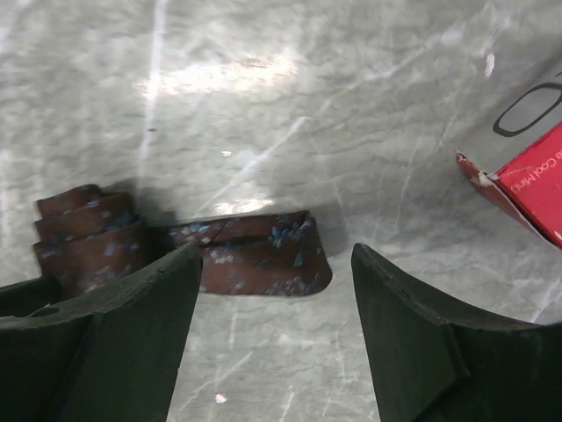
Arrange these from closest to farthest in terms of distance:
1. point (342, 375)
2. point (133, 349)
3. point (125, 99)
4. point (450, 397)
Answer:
1. point (450, 397)
2. point (133, 349)
3. point (125, 99)
4. point (342, 375)

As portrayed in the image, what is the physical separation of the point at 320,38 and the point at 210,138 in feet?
0.247

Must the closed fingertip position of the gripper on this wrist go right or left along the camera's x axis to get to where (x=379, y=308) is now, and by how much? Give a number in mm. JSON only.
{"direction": "right", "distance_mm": 35}

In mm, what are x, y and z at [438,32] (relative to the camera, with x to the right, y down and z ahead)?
(64, -75, 145)

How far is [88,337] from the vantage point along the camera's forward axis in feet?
0.227

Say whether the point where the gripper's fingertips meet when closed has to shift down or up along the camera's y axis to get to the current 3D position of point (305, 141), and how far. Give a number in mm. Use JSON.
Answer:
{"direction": "up", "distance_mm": 53}

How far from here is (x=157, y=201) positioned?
0.682ft

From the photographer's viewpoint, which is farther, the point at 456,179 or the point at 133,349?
the point at 456,179

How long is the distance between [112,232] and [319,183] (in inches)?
4.40

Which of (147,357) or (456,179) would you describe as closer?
(147,357)

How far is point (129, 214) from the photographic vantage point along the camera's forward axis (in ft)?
0.643

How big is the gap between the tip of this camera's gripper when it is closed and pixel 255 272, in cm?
4.6

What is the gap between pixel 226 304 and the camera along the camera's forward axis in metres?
0.221

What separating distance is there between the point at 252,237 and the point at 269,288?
3.0 centimetres

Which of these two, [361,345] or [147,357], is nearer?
[147,357]

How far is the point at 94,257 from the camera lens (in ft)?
0.592

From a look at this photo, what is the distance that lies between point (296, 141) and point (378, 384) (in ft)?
0.374

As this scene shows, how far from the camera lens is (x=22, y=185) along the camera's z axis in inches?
9.04

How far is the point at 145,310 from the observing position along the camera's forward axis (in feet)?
0.312

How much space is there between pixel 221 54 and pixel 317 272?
0.396 ft

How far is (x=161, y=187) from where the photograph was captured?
20.4 centimetres

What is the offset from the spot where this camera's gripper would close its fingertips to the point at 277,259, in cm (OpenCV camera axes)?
(0.0, 0.9, 3.6)

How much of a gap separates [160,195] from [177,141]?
1.43 inches

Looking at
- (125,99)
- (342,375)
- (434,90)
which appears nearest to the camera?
(434,90)

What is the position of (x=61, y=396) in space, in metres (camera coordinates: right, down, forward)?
(-0.043, 0.035, 0.065)

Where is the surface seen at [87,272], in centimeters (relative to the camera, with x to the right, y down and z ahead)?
(-10.7, 3.4, 18.2)

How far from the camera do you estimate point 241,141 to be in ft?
0.598
